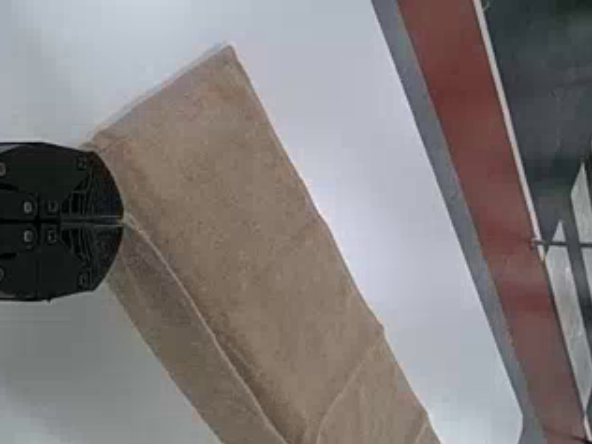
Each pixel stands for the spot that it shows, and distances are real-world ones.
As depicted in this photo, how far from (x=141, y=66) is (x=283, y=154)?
6.38 inches

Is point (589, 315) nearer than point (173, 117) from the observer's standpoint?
No

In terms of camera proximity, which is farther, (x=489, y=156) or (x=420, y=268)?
(x=489, y=156)

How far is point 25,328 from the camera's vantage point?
263 mm

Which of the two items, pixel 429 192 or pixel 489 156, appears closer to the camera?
pixel 429 192

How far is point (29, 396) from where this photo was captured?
0.867 ft

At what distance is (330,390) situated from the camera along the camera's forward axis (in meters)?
0.470

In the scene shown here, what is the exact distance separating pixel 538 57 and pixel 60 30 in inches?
157.79

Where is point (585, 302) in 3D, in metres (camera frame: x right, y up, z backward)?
(2.983, -0.836, -4.463)

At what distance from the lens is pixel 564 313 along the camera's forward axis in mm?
3973

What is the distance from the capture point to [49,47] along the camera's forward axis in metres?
0.269

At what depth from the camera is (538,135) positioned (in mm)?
3463

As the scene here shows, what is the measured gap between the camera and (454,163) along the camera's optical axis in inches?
96.22

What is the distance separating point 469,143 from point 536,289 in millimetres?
1620

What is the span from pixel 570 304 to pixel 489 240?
1.964m

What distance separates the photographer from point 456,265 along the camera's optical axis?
69.2 centimetres

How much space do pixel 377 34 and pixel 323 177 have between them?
217 mm

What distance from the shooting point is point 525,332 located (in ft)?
10.822

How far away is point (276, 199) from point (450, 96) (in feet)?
7.564

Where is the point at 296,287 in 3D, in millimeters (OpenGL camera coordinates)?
(0, -69, -431)

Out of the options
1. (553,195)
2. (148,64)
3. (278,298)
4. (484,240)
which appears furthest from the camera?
(553,195)

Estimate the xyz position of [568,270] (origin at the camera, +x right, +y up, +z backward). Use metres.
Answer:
(2.562, -0.461, -4.057)

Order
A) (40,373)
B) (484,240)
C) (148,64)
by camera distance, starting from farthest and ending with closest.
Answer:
(484,240) → (148,64) → (40,373)
